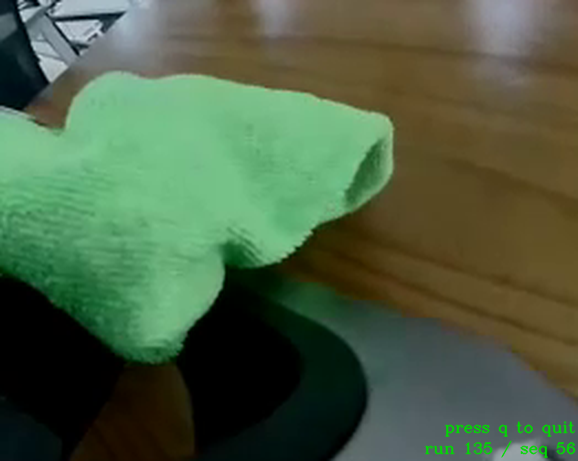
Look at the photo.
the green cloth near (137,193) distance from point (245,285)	38 millimetres
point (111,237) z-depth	62 millimetres
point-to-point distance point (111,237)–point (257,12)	326 millimetres
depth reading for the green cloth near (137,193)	65 millimetres
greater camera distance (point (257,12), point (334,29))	Point (257,12)
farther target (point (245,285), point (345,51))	Point (345,51)
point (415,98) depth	201 millimetres
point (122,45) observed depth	362 millimetres
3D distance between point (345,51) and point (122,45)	318 millimetres
